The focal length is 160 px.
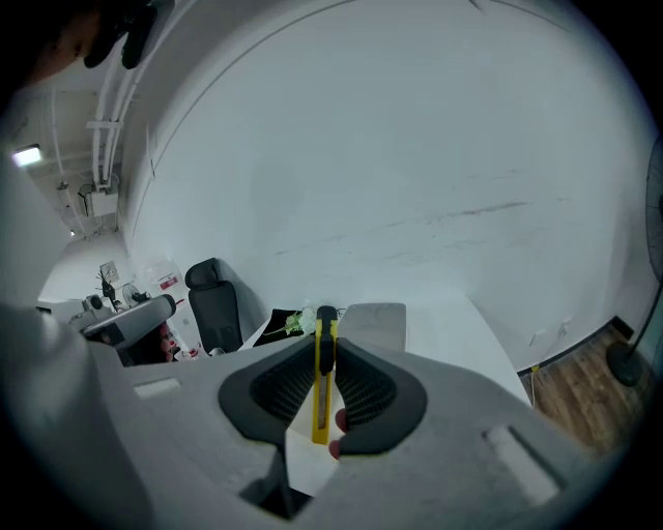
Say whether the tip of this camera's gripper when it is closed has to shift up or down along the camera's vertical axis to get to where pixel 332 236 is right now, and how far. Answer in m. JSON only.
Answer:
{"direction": "up", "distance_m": 0.148}

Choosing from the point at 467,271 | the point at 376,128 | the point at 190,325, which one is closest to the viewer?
the point at 376,128

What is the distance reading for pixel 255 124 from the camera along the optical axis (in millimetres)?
478

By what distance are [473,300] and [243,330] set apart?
1.363 meters

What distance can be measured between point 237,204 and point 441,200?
32.26 inches

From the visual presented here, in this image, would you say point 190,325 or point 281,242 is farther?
point 190,325

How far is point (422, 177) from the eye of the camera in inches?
16.02

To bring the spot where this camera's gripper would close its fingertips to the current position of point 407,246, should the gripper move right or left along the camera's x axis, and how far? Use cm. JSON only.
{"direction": "right", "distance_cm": 27.2}

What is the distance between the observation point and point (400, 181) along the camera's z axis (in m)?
0.433

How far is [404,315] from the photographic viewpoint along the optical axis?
407 mm

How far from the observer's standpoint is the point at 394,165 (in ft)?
1.376

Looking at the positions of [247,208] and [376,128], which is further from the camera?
[247,208]

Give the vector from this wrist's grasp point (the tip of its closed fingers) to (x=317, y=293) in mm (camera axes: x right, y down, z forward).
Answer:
(-46, 85, 575)

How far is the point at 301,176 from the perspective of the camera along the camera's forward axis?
519mm

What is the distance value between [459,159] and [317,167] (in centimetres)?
46.2

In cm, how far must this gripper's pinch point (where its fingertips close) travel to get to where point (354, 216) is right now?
47.2

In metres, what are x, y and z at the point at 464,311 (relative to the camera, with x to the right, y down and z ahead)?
(0.481, 0.174, 0.443)

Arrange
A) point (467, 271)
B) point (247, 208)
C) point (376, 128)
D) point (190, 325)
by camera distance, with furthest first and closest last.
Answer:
point (190, 325) → point (247, 208) → point (467, 271) → point (376, 128)

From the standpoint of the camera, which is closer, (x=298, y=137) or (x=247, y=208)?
(x=298, y=137)

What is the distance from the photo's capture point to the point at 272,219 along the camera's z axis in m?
0.622

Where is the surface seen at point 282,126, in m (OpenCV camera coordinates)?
(-0.174, -0.502, 0.460)

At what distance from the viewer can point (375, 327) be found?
397mm

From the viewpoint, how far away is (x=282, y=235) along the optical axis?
0.634m

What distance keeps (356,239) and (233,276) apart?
74.9 centimetres

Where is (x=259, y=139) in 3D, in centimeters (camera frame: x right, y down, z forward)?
(-28.0, -49.2, 50.1)

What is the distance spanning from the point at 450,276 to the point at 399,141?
48.7 centimetres

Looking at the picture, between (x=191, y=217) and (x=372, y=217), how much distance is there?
1.086 metres
